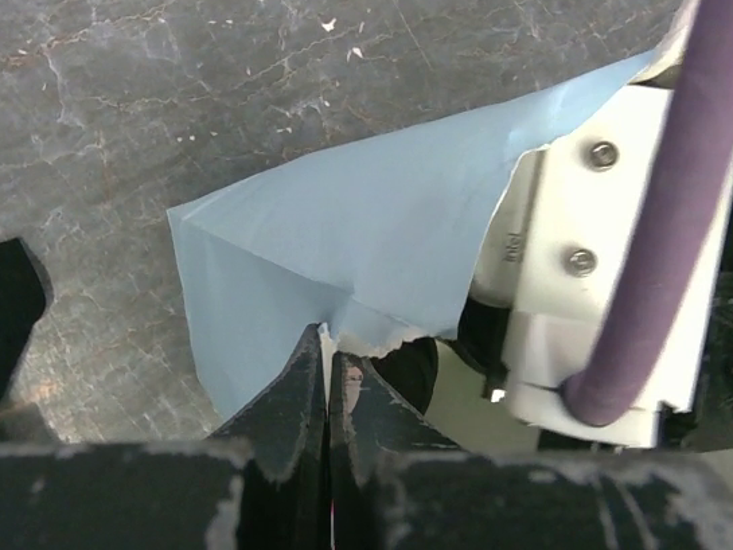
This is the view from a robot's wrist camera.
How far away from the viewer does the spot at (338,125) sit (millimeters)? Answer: Estimated at 379mm.
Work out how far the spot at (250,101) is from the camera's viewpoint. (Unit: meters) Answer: The spot at (250,101) sits about 0.36m away.
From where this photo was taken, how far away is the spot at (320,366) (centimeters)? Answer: Maybe 11cm.
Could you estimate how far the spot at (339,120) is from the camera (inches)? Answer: Approximately 15in.
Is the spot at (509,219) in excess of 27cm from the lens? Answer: no
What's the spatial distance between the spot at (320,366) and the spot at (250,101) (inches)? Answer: It comes to 11in.
